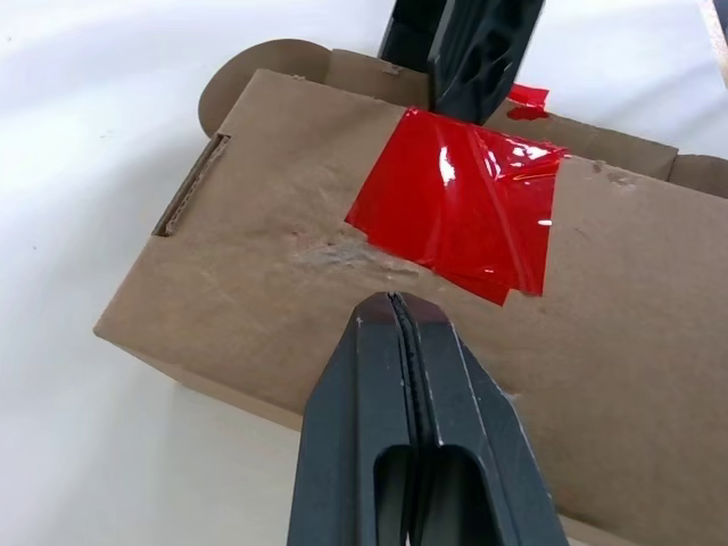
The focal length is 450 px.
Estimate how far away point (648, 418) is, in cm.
9.1
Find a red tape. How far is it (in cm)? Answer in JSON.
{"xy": [456, 196], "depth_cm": 11.5}
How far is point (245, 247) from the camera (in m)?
0.110
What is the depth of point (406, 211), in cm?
11.4
